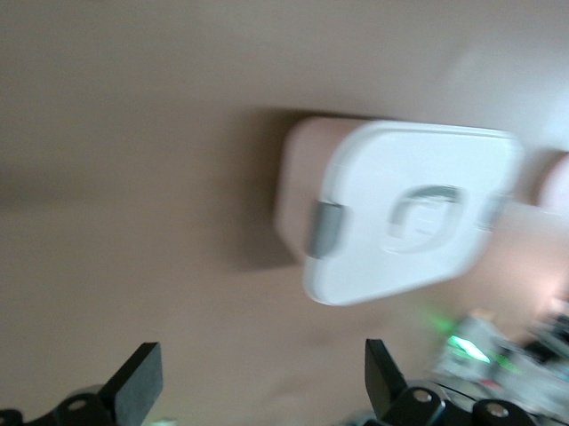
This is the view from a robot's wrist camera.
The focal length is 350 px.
1. What move do the gripper fingers need, in their own frame, to reach the box at column 409, row 209?
The move is 0.161 metres right, 0.049 metres up and 0.268 metres forward.
